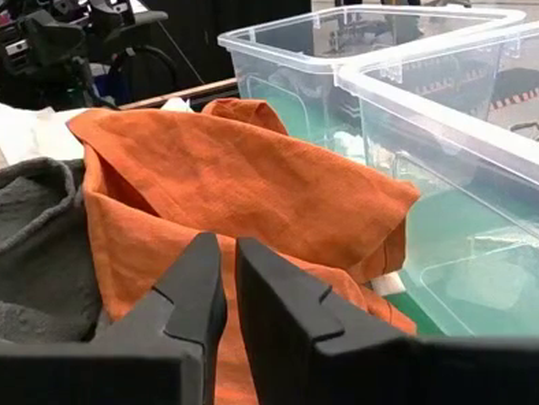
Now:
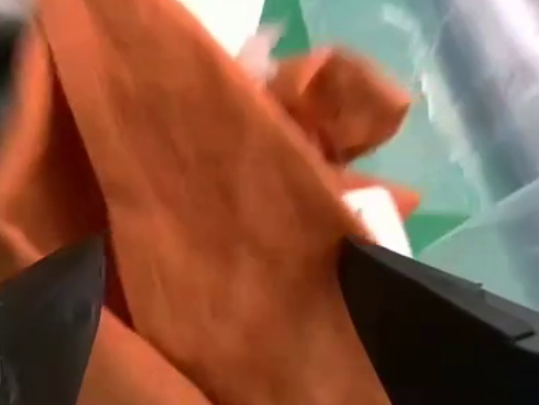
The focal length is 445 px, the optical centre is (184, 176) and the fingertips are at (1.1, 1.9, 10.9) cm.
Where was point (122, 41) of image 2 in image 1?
[121, 132]
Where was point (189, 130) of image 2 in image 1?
[159, 142]
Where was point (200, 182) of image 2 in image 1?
[172, 156]
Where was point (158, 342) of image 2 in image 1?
[187, 224]
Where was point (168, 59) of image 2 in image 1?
[141, 125]
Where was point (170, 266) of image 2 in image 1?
[174, 194]
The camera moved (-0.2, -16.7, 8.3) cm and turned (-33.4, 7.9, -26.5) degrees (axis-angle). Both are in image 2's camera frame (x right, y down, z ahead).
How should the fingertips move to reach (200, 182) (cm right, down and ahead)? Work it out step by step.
In image 1: (172, 156)
Lens distortion: small
Corrected for the turn = (172, 156) rotated by (33.4, -7.9, 26.5) degrees = (184, -159)
Shift in y = -159 - 182 = -341 px
Pixels from centre = -159 - 176 = -335 px
Depth = (focal length * move down - pixels from centre * move ahead) / shift = (445 * (-16.7) - (-335) * 8.3) / (-341) = (-7431.5 - (-2780.5)) / (-341) = -4651 / (-341) = 13.6 cm
Right of the camera = (x - centre x) * depth / focal length = (200 - 184) * 13.6 / 445 = 0.5 cm
Down from the camera = (y - centre y) * depth / focal length = (182 - 176) * 13.6 / 445 = 0.2 cm
From the fingertips = (right, down, depth) - fingertips = (0.5, 0.2, 13.6) - (1.1, 1.9, 10.9) = (-0.6, -1.7, 2.7) cm
Would closing now pinch that exact spot? no
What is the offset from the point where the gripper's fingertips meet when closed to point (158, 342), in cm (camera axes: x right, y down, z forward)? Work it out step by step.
In image 1: (187, 224)
Lens distortion: small
Corrected for the turn = (187, 224) rotated by (33.4, -7.9, 26.5) degrees = (164, -64)
Shift in y = -64 - 342 = -406 px
Pixels from centre = -64 - 176 = -240 px
Depth = (focal length * move down - pixels from centre * move ahead) / shift = (445 * (-16.7) - (-240) * 8.3) / (-406) = (-7431.5 - (-1992)) / (-406) = -5439.5 / (-406) = 13.4 cm
Right of the camera = (x - centre x) * depth / focal length = (158 - 184) * 13.4 / 445 = -0.8 cm
Down from the camera = (y - centre y) * depth / focal length = (342 - 176) * 13.4 / 445 = 5.0 cm
From the fingertips = (right, down, depth) - fingertips = (-0.8, 5.0, 13.4) - (1.1, 1.9, 10.9) = (-1.9, 3.1, 2.5) cm
Would closing now pinch that exact spot? no
